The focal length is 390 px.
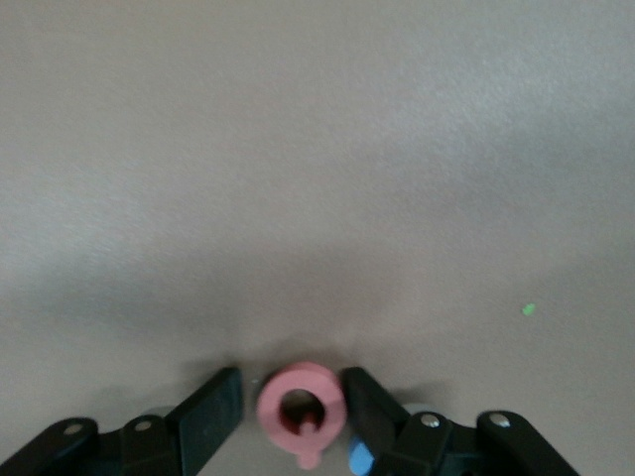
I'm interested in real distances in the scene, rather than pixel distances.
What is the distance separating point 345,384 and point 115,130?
13.0 cm

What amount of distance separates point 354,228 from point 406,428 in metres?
0.069

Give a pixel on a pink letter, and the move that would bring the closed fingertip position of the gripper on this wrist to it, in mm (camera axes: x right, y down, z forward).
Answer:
(303, 409), offset (4, 6, -14)

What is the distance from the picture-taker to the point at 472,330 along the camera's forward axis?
146 mm

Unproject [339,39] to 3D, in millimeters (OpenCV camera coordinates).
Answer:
(7, -73, 139)

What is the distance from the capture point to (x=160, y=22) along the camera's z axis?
14.0 cm

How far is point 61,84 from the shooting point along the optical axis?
0.143 m

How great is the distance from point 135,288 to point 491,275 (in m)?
0.136

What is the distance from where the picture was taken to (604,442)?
14.8 cm

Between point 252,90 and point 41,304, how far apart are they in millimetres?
118

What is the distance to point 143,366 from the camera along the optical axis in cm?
15.1

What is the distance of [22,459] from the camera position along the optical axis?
0.095 metres

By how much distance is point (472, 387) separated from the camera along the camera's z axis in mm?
147

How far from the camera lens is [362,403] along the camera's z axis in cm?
13.0

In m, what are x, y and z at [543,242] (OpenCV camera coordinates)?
(0.083, 0.001, 0.142)
